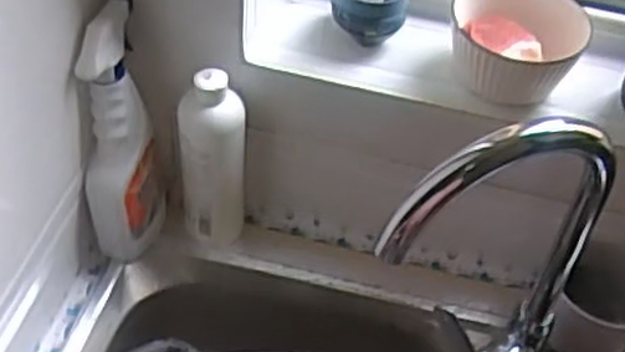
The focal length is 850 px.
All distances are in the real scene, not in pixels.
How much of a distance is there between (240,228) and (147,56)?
0.210 metres

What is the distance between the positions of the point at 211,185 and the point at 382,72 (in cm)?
19.4

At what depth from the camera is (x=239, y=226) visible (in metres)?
0.901

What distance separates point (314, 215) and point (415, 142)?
135 millimetres

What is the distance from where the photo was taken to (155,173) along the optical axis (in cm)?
88.2

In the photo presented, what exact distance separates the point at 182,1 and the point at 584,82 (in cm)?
37.8

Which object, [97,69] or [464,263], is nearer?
[97,69]

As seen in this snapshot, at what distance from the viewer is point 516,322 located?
2.488 feet

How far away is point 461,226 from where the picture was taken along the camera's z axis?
2.986 feet

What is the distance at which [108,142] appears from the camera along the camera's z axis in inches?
31.28

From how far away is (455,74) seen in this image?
2.631 feet

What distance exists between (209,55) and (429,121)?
235 mm

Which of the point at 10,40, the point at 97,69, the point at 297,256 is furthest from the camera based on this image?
the point at 297,256

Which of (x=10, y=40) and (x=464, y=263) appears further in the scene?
(x=464, y=263)

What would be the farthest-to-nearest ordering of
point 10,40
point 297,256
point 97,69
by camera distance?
point 297,256 > point 10,40 > point 97,69

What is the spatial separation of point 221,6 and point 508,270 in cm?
41.4

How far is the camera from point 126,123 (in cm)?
78.6

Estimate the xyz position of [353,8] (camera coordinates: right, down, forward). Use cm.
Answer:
(3.8, -15.4, 78.9)

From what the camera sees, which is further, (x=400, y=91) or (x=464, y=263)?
(x=464, y=263)

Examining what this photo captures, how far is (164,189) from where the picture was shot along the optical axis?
0.898 m

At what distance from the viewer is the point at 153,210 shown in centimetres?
86.7

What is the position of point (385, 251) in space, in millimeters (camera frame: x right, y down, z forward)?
(49, 51, 572)

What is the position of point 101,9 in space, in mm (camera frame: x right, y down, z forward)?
(-181, -143, 740)
